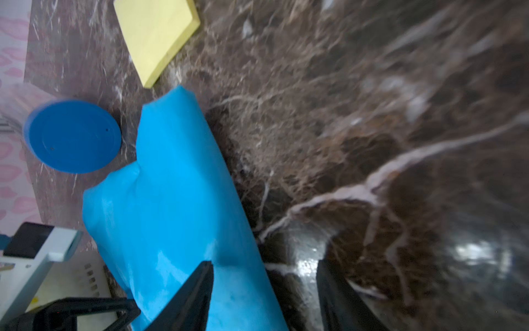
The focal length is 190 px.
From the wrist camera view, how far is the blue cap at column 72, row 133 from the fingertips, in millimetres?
212 mm
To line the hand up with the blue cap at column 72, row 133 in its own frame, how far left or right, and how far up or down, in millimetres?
left: 181 mm and up: 35 mm
